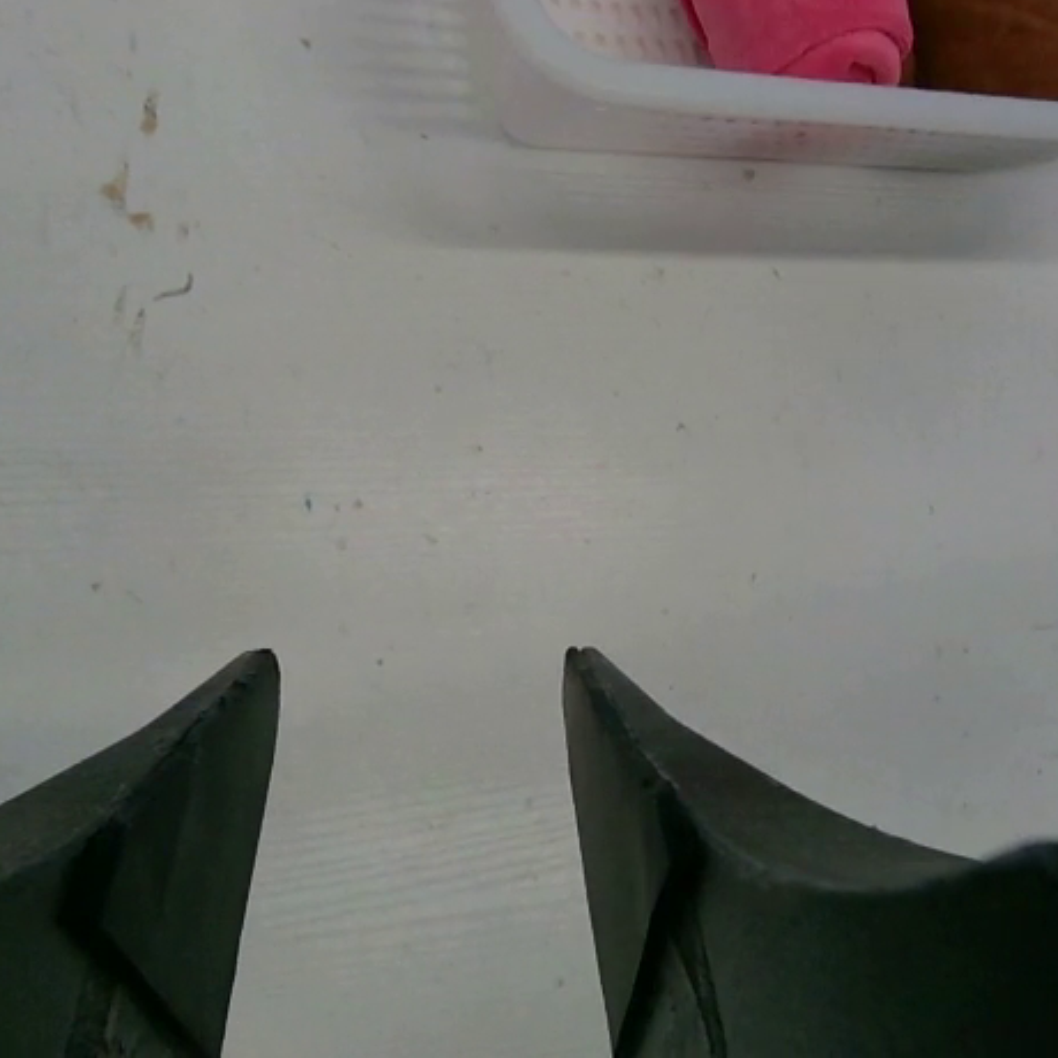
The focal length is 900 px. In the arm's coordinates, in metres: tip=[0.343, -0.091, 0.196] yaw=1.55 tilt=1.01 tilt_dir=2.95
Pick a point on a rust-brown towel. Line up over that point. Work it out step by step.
Rust-brown towel: at (1006, 24)
Where the gripper would land: (310, 653)
Offset right in the picture ≈ 0.280 m
Offset up in the picture ≈ 0.264 m
Picture right, in the arm's axes = (cos(yaw), sin(yaw)) = (cos(1.55), sin(1.55)) = (0.021, 1.000)
Picture up, in the arm's axes = (-sin(yaw), cos(yaw)) = (-1.000, 0.021)
Move = offset right × picture right + offset up × picture up = 0.280 × (0.021, 1.000) + 0.264 × (-1.000, 0.021) = (-0.258, 0.286) m
Target = tip + move = (0.343, -0.091) + (-0.258, 0.286) = (0.085, 0.195) m
Distance to move = √((-0.258)² + 0.286²) = 0.385 m
Lined up to begin with (within 0.02 m)? 0.385 ≥ 0.02, so no
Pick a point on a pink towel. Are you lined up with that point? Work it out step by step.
Pink towel: at (822, 17)
Where the gripper would land: (310, 653)
Offset right in the picture ≈ 0.169 m
Offset up in the picture ≈ 0.229 m
Picture right, in the arm's axes = (cos(yaw), sin(yaw)) = (cos(1.55), sin(1.55)) = (0.021, 1.000)
Picture up, in the arm's axes = (-sin(yaw), cos(yaw)) = (-1.000, 0.021)
Move = offset right × picture right + offset up × picture up = 0.169 × (0.021, 1.000) + 0.229 × (-1.000, 0.021) = (-0.225, 0.174) m
Target = tip + move = (0.343, -0.091) + (-0.225, 0.174) = (0.118, 0.083) m
Distance to move = √((-0.225)² + 0.174²) = 0.284 m
Lined up (within 0.02 m)? 0.284 ≥ 0.02, so no
